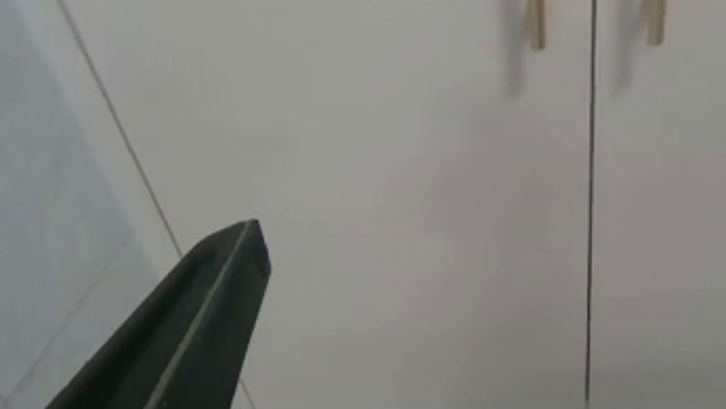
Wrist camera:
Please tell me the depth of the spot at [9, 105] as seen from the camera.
57.2 centimeters
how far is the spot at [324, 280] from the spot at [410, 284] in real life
8.8 centimeters
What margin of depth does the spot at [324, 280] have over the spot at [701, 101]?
18.7 centimeters
